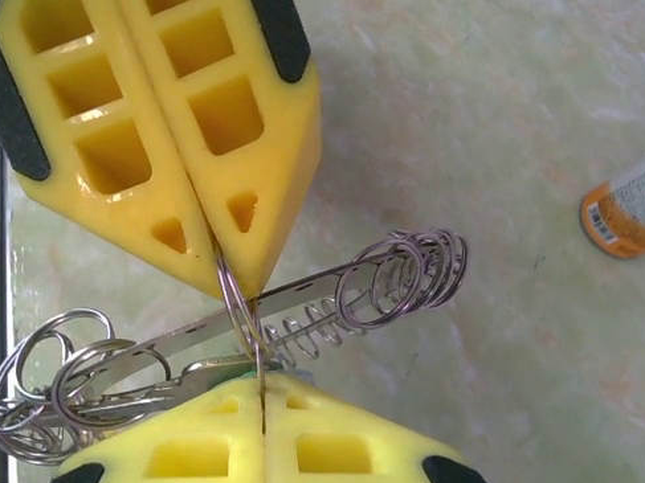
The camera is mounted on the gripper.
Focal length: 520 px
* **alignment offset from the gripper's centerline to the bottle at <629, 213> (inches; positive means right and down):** [+9, +3]
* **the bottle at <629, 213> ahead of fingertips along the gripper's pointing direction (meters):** 0.22
